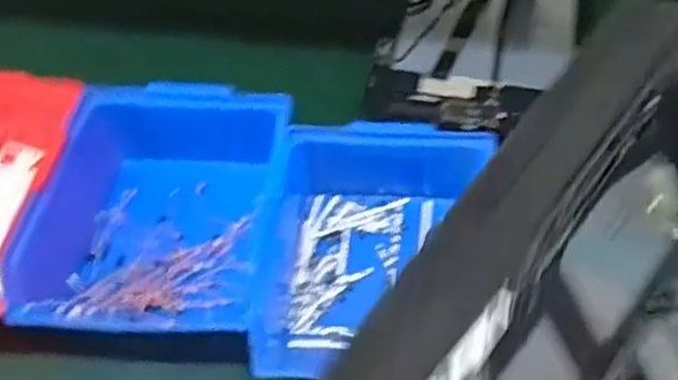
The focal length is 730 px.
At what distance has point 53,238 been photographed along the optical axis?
1.392 ft

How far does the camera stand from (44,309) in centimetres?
41.1

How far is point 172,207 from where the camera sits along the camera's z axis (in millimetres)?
473

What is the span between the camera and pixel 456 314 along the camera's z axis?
5.94 inches

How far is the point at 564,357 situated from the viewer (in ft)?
0.569

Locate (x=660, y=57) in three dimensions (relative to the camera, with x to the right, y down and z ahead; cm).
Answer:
(7.8, -3.2, 16.5)

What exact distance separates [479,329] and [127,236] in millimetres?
355

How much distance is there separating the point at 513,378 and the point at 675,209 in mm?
66

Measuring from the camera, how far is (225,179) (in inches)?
18.97

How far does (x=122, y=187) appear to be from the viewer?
48.8 centimetres

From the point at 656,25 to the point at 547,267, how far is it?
68 mm

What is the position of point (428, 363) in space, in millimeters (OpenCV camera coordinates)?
(19, 34, 148)

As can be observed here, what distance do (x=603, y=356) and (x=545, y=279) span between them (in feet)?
0.144

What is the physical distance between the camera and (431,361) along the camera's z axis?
0.148m

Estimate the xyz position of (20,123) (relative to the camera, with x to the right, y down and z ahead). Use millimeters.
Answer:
(-217, -49, 558)

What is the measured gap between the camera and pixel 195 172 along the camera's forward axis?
1.590ft

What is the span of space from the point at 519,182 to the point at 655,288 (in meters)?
0.060

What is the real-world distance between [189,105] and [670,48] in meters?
0.331
